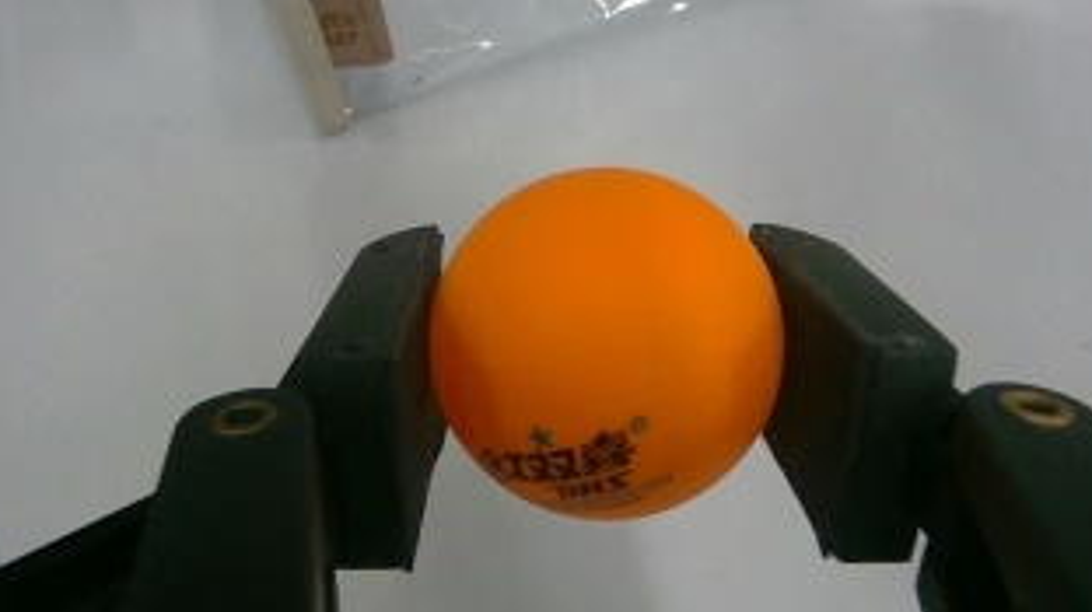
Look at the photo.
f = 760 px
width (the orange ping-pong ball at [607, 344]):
4 cm
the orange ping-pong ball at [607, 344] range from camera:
8 cm
